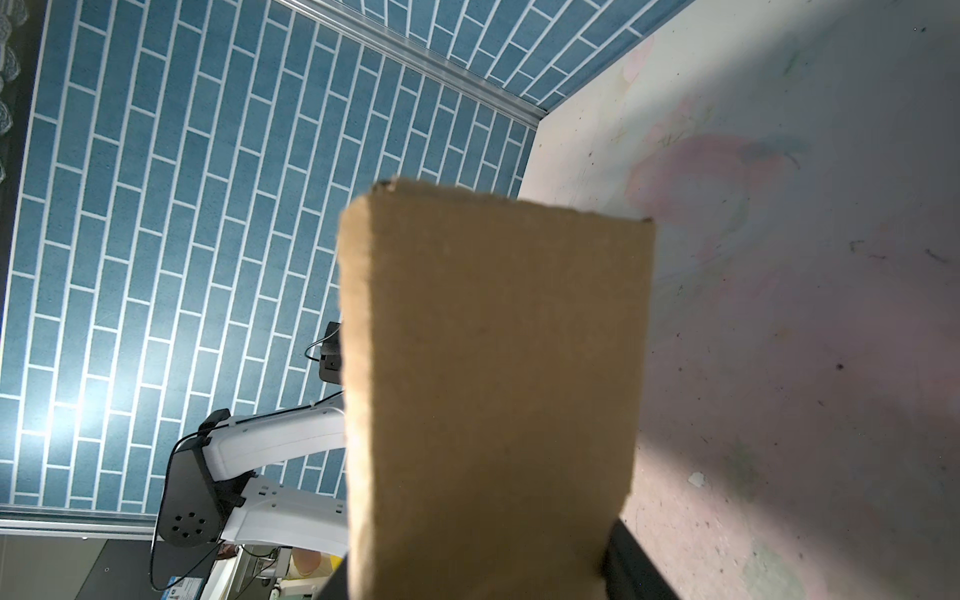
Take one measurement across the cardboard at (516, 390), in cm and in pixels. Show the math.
Real size ≈ 5.8 cm
Opposite edges: (345, 390), (640, 390)
Size in pixels = 640 − 345 = 295 px
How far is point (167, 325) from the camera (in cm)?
65.7
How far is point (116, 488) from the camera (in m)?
0.683
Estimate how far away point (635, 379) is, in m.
0.071
